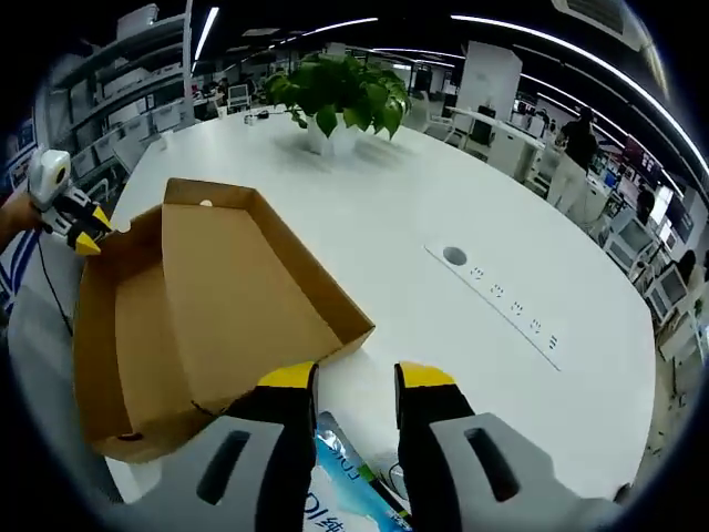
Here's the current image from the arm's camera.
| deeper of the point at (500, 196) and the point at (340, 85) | The point at (500, 196). |
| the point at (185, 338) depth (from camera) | 132 mm. |
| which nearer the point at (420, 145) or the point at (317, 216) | The point at (317, 216). |
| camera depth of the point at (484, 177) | 602 mm. |
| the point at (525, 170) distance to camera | 2253 mm. |
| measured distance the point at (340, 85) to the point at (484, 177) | 486 mm. |
